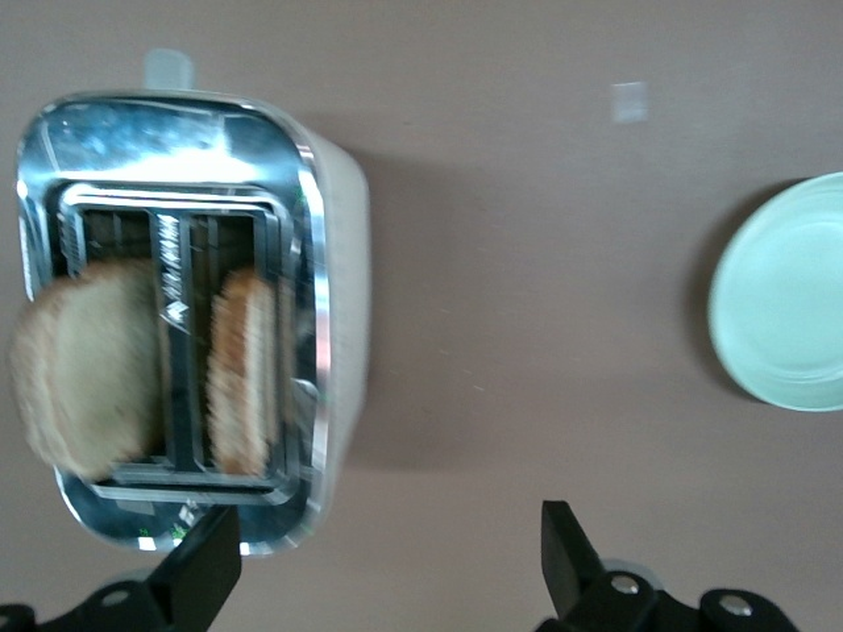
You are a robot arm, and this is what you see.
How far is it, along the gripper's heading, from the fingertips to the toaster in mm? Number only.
85
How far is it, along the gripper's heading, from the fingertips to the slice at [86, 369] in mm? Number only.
73
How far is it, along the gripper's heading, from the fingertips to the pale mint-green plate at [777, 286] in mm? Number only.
267
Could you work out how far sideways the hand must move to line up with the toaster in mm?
left 92
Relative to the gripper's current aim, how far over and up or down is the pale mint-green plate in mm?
right 305, then up 69
